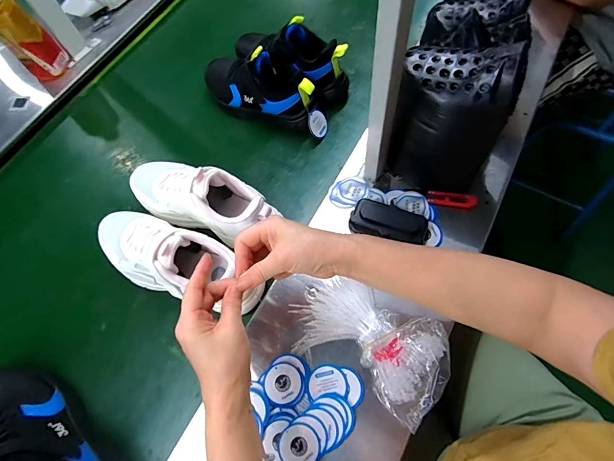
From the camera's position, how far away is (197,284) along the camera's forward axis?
14.18 inches

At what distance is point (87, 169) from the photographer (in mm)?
636

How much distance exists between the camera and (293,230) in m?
0.366

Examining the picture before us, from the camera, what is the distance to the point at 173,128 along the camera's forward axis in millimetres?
673

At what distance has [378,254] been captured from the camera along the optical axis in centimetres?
35.2

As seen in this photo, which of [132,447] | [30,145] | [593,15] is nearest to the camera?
[132,447]

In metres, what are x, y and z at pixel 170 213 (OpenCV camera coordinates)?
(-0.207, -0.026, 0.541)

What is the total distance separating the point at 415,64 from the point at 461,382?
1.583 feet

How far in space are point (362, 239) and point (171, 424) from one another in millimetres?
350

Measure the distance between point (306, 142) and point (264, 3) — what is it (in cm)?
41.4

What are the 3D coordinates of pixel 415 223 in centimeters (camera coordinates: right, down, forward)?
(15.0, -0.9, 48.7)

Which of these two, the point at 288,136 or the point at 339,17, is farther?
the point at 339,17

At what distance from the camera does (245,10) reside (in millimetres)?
803

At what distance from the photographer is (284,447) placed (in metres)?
0.407

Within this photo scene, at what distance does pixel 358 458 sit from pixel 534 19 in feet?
2.995

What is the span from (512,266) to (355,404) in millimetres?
236

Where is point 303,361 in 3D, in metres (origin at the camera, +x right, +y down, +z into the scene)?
(-0.004, 0.166, 0.448)

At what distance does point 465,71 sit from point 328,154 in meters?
0.259

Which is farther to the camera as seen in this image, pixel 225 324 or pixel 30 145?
pixel 30 145

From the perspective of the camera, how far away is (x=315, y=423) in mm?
412

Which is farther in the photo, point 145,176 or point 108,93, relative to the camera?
point 108,93

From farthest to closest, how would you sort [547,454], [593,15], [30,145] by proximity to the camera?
1. [593,15]
2. [30,145]
3. [547,454]

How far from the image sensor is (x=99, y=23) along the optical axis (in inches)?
30.01
